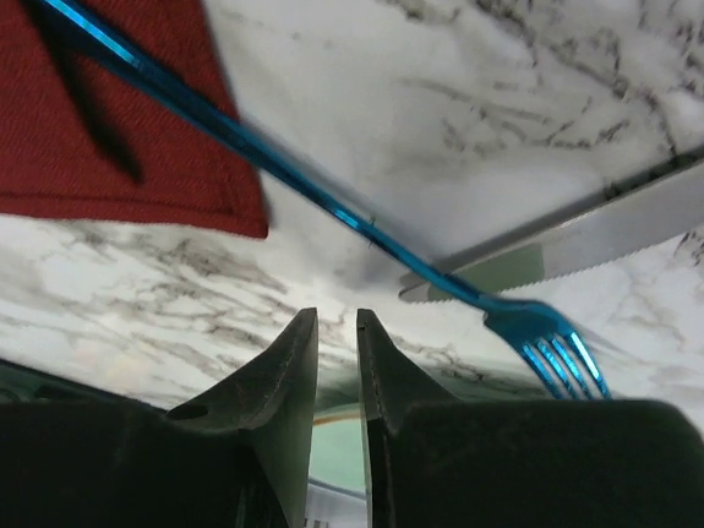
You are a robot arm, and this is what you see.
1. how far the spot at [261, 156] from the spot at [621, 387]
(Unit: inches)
Looks like 6.7 in.
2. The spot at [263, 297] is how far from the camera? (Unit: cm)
17.6 cm or so.
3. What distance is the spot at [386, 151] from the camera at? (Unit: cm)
Close to 11.0 cm.
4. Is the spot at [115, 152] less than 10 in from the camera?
Yes
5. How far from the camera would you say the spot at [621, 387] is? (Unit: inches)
Approximately 7.6 in.
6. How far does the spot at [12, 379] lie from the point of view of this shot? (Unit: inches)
Approximately 12.5 in.
